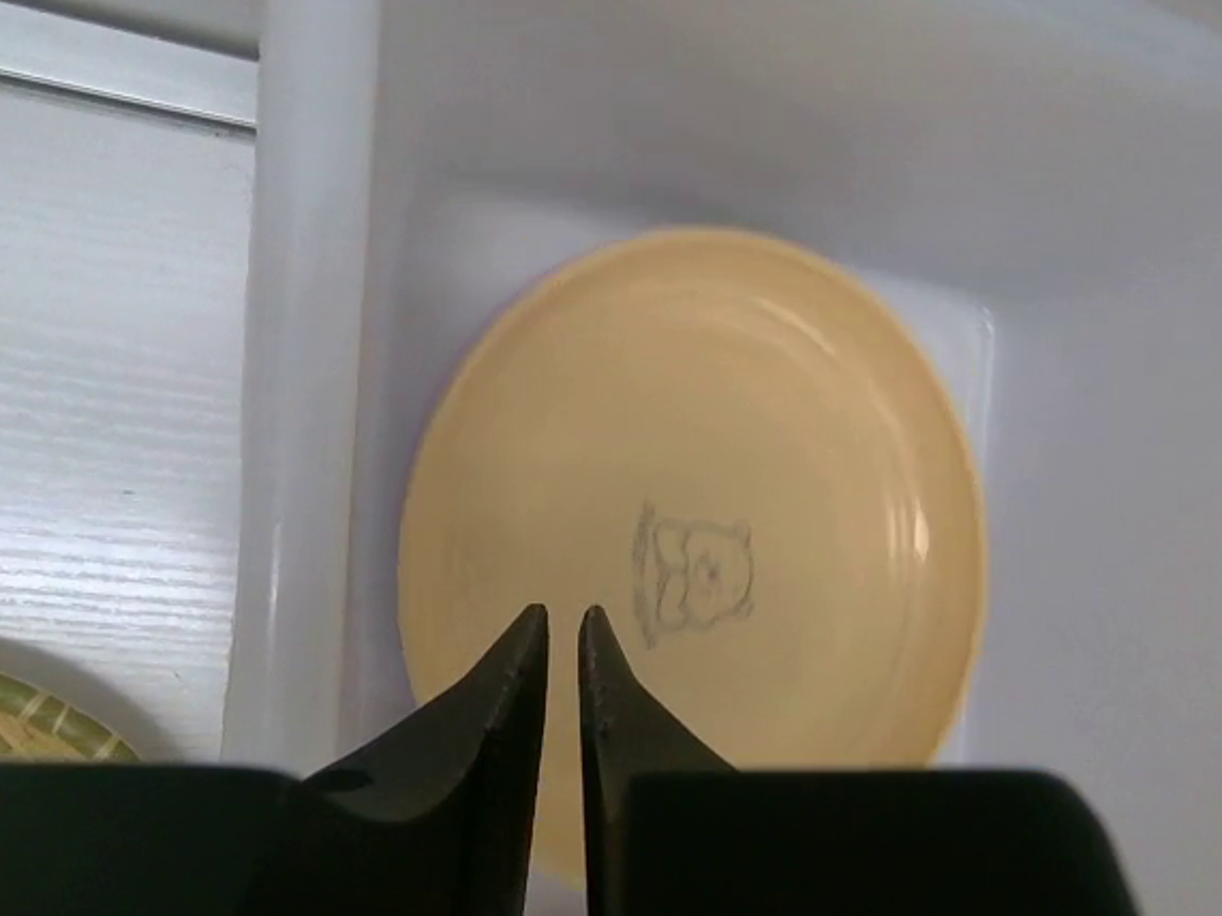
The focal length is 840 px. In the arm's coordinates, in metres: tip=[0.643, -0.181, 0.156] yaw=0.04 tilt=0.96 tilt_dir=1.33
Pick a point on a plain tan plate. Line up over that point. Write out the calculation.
Plain tan plate: at (696, 439)
Where the gripper would land: (454, 588)
Error right in the image ≈ 0.079 m
Error up in the image ≈ 0.047 m
Image right, in the arm's axes = (cos(yaw), sin(yaw)) = (cos(0.04), sin(0.04)) = (0.999, 0.040)
Image up, in the arm's axes = (-sin(yaw), cos(yaw)) = (-0.040, 0.999)
Move = error right · image right + error up · image up = 0.079 · (0.999, 0.040) + 0.047 · (-0.040, 0.999) = (0.077, 0.050) m
Target = tip + move = (0.643, -0.181) + (0.077, 0.050) = (0.720, -0.131) m
Distance to move = √(0.077² + 0.050²) = 0.092 m
Lined up before the move (within 0.02 m)? 0.092 ≥ 0.02, so no
